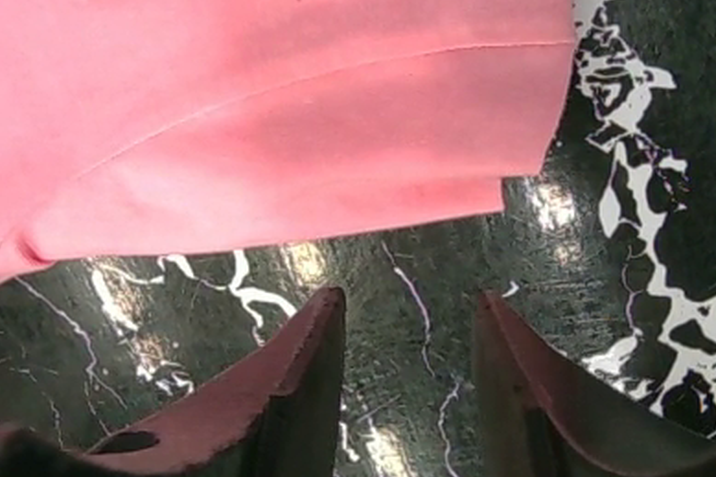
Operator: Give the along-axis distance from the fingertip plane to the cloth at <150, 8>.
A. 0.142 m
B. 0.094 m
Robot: B
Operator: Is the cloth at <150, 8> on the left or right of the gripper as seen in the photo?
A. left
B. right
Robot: A
